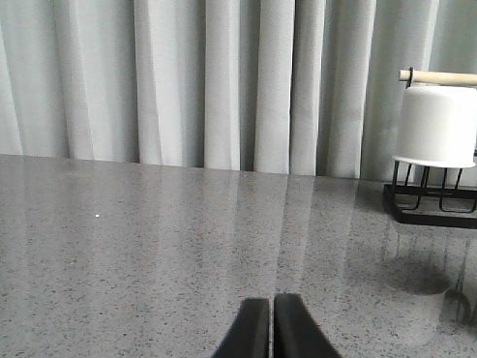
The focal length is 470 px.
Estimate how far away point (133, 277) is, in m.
0.410
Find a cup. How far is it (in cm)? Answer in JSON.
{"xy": [439, 116], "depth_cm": 53.1}
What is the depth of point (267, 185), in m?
0.715
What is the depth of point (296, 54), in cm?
72.9
